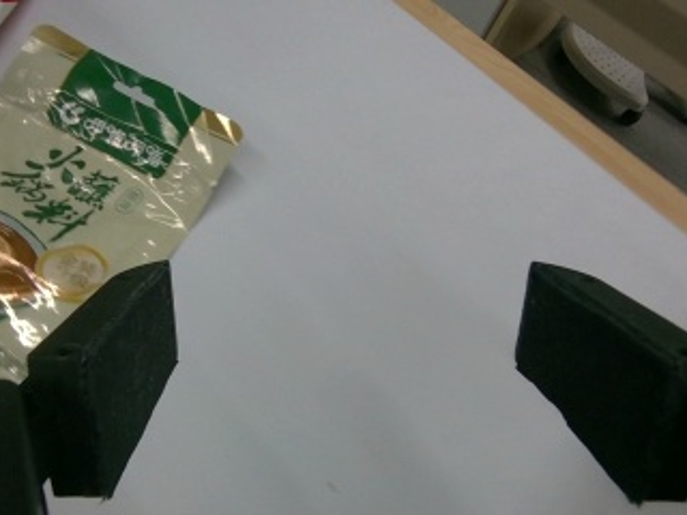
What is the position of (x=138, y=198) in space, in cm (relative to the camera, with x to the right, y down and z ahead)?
(-10.7, -3.1, 23.4)

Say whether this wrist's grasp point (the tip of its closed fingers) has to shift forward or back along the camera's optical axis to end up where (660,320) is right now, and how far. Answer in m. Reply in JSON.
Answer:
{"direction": "back", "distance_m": 0.036}

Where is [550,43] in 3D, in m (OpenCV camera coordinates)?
(0.802, -0.832, 1.874)

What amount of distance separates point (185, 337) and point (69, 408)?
15.1 cm

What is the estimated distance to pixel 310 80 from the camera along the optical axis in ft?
1.102

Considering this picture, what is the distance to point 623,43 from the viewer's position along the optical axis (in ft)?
4.053

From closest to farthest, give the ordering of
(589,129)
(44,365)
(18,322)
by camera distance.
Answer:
1. (44,365)
2. (18,322)
3. (589,129)

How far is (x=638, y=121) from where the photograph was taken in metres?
1.731

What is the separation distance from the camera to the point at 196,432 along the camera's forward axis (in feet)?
0.616

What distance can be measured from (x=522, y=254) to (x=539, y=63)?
1.739 m

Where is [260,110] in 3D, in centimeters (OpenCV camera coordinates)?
(-5.5, -9.7, 30.3)

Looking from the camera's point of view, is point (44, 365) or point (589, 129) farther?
point (589, 129)

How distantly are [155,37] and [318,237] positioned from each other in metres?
0.189

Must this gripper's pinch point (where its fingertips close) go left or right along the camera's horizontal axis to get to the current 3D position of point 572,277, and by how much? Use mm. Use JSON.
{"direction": "right", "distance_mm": 43}

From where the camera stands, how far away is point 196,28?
0.330m

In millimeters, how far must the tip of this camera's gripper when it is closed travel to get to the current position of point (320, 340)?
121

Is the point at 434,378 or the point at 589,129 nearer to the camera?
the point at 434,378

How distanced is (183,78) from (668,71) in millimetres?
1321

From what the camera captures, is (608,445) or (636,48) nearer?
(608,445)

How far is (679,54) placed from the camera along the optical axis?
1175 mm

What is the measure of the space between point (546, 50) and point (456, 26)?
1.605m

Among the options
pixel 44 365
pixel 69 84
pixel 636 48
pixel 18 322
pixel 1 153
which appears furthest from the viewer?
pixel 636 48

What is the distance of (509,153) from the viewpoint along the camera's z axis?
1.174 feet

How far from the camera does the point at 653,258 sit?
34.1 centimetres

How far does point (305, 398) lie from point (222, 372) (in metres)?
0.039

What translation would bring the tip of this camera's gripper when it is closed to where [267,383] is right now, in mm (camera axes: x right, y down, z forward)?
(-34, 50, 95)

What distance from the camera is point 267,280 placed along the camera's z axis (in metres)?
0.236
